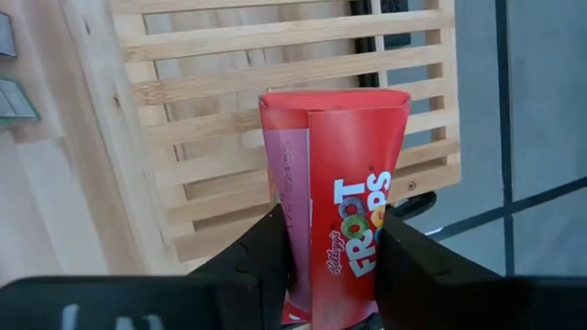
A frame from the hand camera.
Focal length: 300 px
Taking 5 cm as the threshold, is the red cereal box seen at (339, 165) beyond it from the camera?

yes

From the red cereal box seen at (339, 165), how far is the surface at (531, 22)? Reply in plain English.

The red cereal box seen at (339, 165) and the surface at (531, 22) are 197.2 cm apart.

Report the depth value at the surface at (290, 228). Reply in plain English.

From the look of it, the surface at (290, 228) is 8.5 cm from the camera.

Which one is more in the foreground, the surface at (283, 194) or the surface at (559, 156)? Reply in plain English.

From the camera's viewpoint, the closer of the surface at (283, 194) and the surface at (559, 156) is the surface at (283, 194).

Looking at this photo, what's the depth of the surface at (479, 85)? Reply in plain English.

From the look of it, the surface at (479, 85) is 143.9 cm from the camera.

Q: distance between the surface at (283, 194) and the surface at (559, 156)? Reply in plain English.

Taking depth into account, the surface at (283, 194) and the surface at (559, 156) are 222.2 cm apart.

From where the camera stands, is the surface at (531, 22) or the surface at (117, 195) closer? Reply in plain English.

Of the surface at (531, 22) and the surface at (117, 195), the one in front from the camera's view is the surface at (117, 195).

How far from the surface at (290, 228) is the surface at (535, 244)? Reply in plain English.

Straight-line distance, the surface at (535, 244) to the surface at (290, 228): 222.8 cm.

